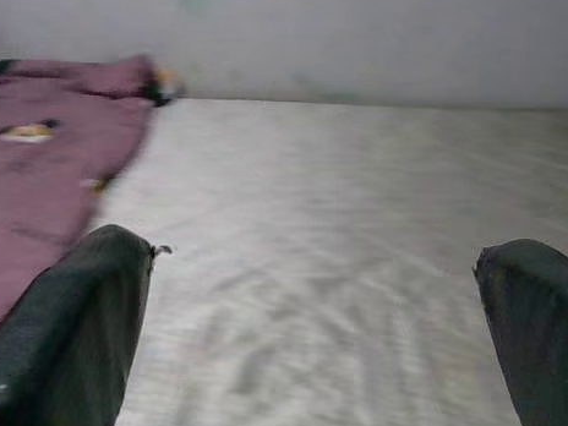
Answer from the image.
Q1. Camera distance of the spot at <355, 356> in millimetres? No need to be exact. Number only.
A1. 594

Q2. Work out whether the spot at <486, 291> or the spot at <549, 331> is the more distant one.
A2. spot at <486, 291>

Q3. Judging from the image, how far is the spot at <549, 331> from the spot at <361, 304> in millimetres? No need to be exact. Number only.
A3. 610

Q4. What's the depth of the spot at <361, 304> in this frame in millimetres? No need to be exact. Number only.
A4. 675

